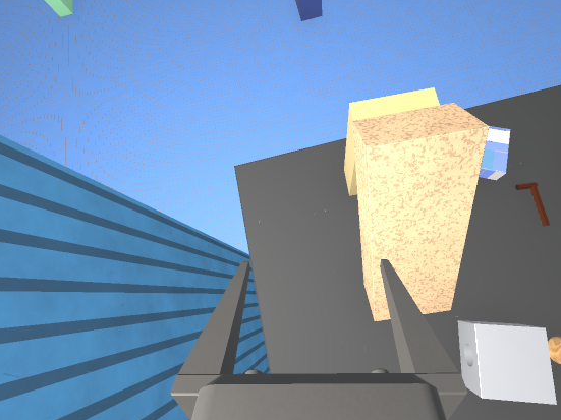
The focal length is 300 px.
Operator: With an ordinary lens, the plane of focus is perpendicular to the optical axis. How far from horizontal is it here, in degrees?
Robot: 18
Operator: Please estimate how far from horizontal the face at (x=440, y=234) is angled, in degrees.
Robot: 53
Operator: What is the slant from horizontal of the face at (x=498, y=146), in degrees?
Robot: 0
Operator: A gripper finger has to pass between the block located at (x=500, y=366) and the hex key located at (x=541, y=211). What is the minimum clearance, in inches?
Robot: 4
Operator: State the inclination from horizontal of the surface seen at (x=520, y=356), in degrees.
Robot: 0
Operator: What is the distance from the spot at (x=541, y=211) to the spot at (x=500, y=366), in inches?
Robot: 7
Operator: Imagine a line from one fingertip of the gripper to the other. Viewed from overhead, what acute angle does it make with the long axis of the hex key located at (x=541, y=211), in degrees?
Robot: 84
